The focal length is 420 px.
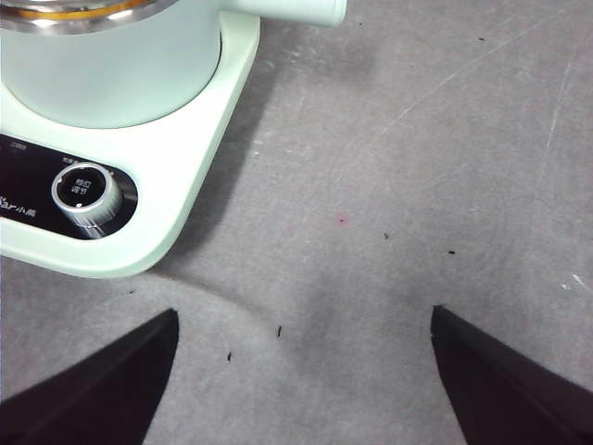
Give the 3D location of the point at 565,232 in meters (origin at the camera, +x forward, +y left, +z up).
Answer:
(0.350, -0.218, -0.009)

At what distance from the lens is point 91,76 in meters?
0.234

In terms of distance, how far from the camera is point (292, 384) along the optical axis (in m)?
0.277

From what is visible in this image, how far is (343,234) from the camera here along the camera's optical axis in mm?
326

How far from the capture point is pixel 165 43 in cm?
23.8

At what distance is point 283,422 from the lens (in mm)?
267

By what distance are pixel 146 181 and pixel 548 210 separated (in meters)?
0.321

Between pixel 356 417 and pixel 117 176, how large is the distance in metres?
0.216

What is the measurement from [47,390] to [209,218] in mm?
243

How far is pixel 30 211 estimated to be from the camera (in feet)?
0.805

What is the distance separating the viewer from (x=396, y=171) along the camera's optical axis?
1.167ft

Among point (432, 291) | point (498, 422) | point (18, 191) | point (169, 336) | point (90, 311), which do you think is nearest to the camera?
point (498, 422)

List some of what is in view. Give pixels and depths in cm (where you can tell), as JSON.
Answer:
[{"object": "orange-yellow strip", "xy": [75, 12]}, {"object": "steamer", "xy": [112, 75], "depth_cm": 23.7}]

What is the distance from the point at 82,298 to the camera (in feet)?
0.931

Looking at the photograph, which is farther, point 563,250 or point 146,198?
point 563,250

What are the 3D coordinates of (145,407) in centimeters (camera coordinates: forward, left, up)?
(10.2, 3.9, -4.5)

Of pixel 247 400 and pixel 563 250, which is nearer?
pixel 247 400

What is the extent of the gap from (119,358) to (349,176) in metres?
0.277
